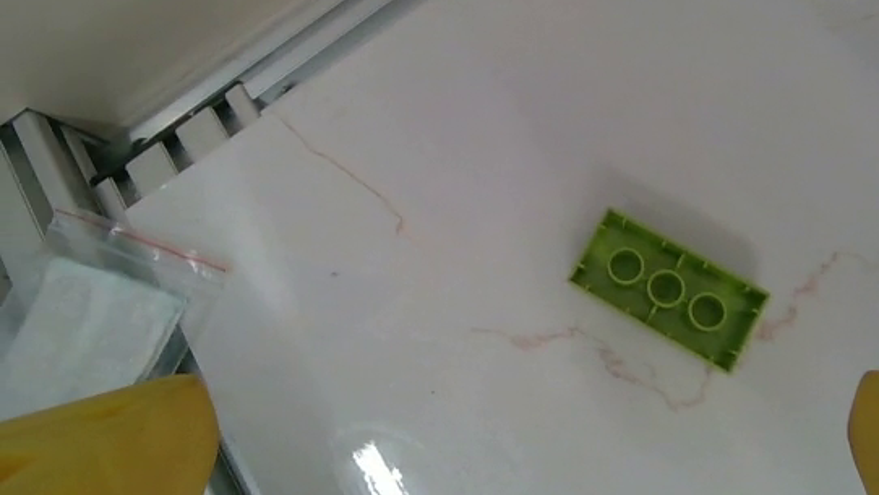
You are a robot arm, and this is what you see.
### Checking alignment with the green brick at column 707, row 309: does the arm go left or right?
right

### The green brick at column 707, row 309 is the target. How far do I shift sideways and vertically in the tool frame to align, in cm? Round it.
right: 6 / down: 7

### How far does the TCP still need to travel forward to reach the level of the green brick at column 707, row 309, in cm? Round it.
11

